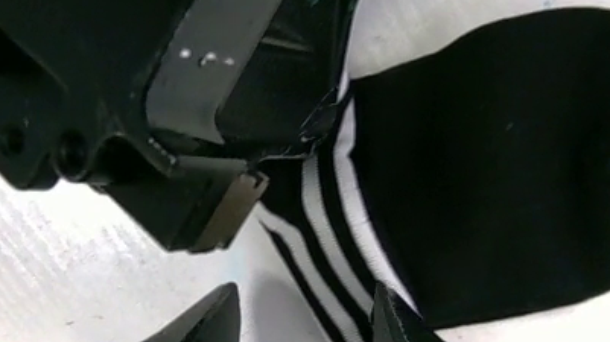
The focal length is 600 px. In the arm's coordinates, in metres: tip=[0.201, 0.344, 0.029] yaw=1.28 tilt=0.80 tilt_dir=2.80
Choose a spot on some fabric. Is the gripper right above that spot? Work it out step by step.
Fabric: at (511, 174)
Where the gripper would land: (304, 292)
Gap right in the image ~ 0.057 m
Gap up in the image ~ 0.032 m
Image right, in the arm's axes = (cos(yaw), sin(yaw)) = (cos(1.28), sin(1.28)) = (0.287, 0.958)
Image up, in the arm's axes = (-sin(yaw), cos(yaw)) = (-0.958, 0.287)
Move = gap right * image right + gap up * image up = 0.057 * (0.287, 0.958) + 0.032 * (-0.958, 0.287) = (-0.014, 0.064) m
Target = tip + move = (0.201, 0.344) + (-0.014, 0.064) = (0.187, 0.408) m
Length of the move = sqrt((-0.014)**2 + 0.064**2) = 0.066 m
Lined up (within 0.02 m)? 0.066 >= 0.02, so no
